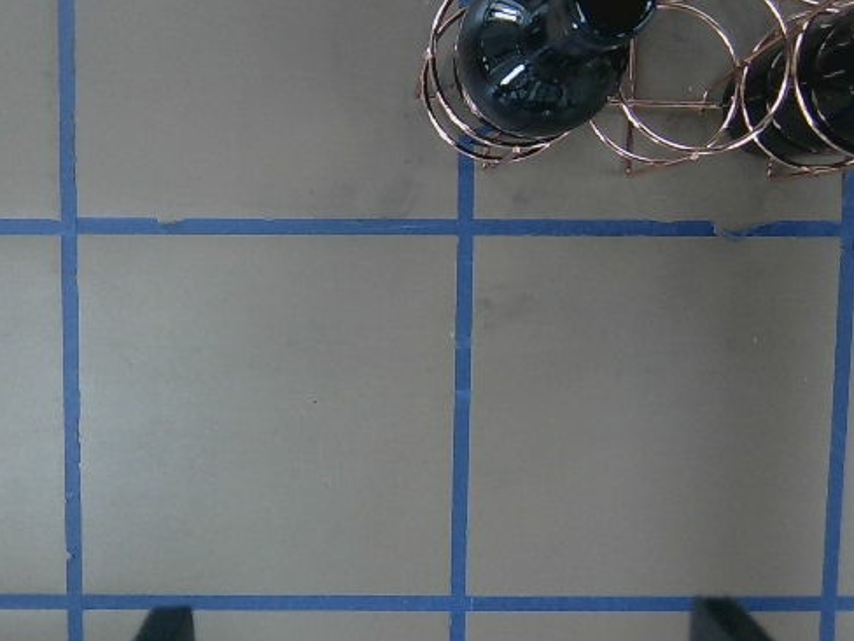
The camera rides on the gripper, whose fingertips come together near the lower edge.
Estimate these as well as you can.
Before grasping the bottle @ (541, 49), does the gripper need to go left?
No
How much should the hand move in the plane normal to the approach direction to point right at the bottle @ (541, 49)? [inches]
Right 1.9 in, up 5.8 in
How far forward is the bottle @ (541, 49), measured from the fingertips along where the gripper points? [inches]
Around 6.2 in
